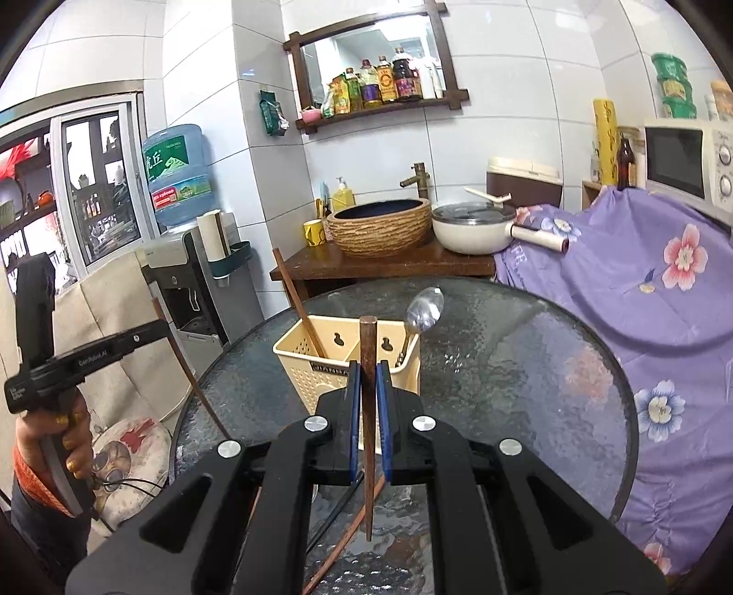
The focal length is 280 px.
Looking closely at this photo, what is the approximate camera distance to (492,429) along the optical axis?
30.7 cm

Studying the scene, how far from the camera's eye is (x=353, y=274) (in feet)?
3.039

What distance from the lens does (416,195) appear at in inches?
46.89

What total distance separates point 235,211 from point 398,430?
1.162m

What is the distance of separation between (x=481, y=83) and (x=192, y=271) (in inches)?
53.39

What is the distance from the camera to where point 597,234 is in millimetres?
638

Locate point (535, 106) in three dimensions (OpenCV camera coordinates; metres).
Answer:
(0.712, -0.796, 0.823)

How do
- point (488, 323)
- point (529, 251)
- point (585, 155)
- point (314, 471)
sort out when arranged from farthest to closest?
point (585, 155), point (529, 251), point (488, 323), point (314, 471)

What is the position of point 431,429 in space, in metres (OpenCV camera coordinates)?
(0.019, 0.039, 0.075)

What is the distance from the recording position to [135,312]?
88.3 cm

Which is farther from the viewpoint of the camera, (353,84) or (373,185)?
(373,185)

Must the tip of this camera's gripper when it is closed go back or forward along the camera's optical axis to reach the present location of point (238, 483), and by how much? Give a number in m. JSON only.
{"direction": "back", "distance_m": 0.075}

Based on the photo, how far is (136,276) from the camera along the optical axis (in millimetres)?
894

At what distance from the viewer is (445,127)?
1006mm

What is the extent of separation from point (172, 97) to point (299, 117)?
2.215 feet

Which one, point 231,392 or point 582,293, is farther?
point 582,293

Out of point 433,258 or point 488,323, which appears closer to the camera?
point 488,323

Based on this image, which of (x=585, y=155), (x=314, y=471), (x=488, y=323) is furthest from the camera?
(x=585, y=155)

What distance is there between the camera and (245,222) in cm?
103.9

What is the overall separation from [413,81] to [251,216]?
2.756 ft

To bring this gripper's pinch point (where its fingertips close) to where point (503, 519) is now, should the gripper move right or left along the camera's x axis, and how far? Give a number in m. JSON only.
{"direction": "right", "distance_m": 0.032}

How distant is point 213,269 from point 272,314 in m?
0.387

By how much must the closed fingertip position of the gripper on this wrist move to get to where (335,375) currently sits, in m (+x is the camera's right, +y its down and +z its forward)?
(-0.030, 0.039, 0.130)

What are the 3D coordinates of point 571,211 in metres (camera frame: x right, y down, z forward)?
(0.922, -0.382, 0.980)

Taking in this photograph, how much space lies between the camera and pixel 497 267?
0.765 metres

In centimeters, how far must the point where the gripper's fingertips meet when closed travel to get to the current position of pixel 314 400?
20.1

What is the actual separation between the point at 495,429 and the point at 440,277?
49.6cm
